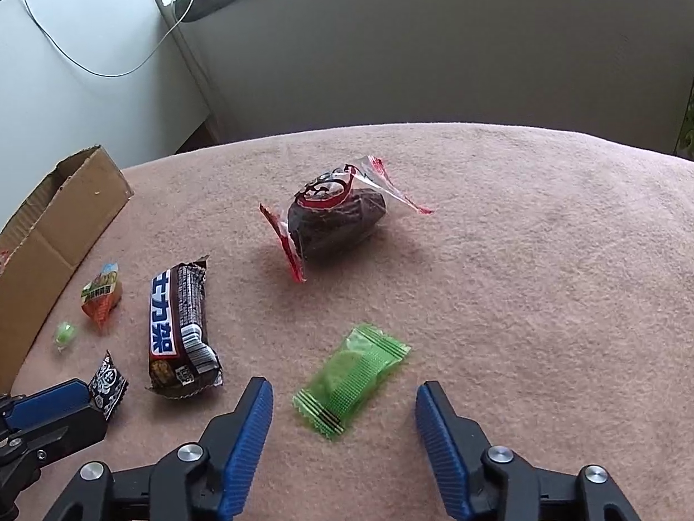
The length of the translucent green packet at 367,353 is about 47 mm.
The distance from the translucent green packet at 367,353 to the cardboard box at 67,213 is 277 mm.
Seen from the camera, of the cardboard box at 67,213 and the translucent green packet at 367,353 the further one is the cardboard box.
